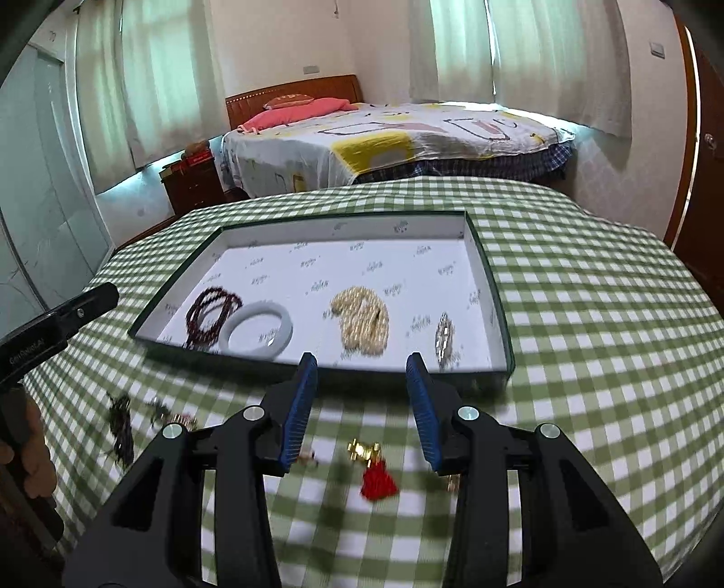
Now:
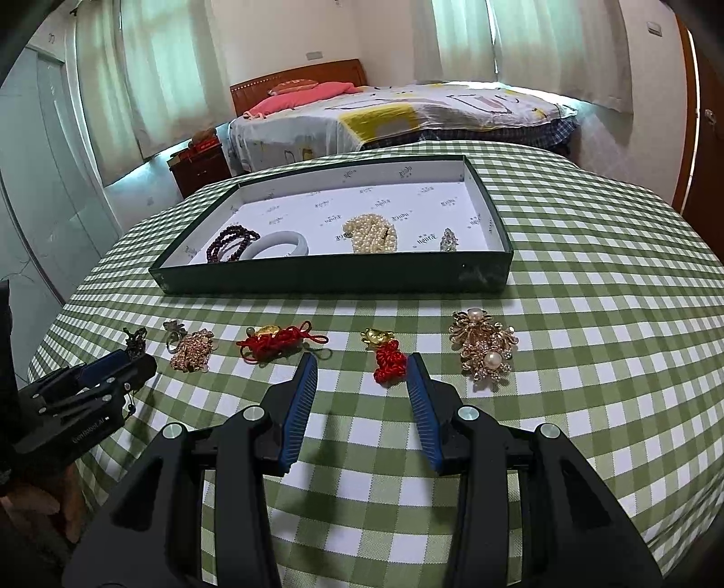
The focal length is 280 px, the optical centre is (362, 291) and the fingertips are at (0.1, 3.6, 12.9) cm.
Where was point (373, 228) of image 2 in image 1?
[363, 307]
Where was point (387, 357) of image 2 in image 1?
[373, 479]
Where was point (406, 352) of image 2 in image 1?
[393, 469]
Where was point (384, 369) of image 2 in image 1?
[370, 489]
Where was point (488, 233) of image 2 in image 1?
[489, 323]
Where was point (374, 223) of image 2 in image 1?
[364, 299]
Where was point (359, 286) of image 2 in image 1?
[346, 386]
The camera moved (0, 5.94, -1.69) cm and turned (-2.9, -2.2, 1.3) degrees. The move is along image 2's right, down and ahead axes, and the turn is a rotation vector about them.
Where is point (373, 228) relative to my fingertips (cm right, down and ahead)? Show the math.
Match in image 1: (363, 307)
Lens distortion: small
Corrected for the turn = (363, 307) rotated by (2.9, 2.2, -1.3) degrees = (374, 293)
Parallax in y = 293 - 228 = 65 px
Pixels from centre = 293 - 291 = 2 px
Depth = (focal length × move down - pixels from centre × move ahead) / parallax = (280 × 5.94 - 2 × (-1.69)) / 65 = (1663.2 - (-3.38)) / 65 = 1666.58 / 65 = 25.6 cm
Right of the camera ≈ 1.0 cm
Down from the camera ≈ -5.9 cm
Offset = (right, down, depth) - fingertips = (1.0, -5.9, 25.6) - (0.1, 3.6, 12.9) = (0.9, -9.5, 12.7) cm
Between the fingers? no
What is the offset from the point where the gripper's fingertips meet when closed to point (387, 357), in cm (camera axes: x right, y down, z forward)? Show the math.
Match in image 1: (373, 479)
Lens distortion: too large to triangulate
Estimated depth ≈ 14.9 cm
Right of the camera = (x - centre x) × depth / focal length = (387 - 362) × 14.9 / 280 = 1.3 cm
Down from the camera = (y - centre y) × depth / focal length = (357 - 291) × 14.9 / 280 = 3.5 cm
Offset = (right, down, depth) - fingertips = (1.3, 3.5, 14.9) - (0.1, 3.6, 12.9) = (1.2, -0.1, 2.0) cm
Between the fingers? no
